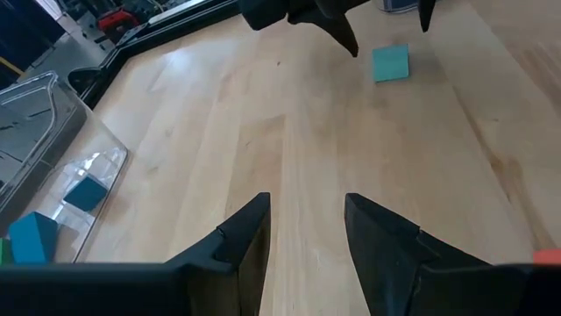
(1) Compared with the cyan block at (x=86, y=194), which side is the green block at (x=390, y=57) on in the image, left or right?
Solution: right
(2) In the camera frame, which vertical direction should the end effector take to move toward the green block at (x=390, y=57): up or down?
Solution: up
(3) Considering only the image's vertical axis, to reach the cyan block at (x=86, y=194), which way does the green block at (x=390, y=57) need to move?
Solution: down
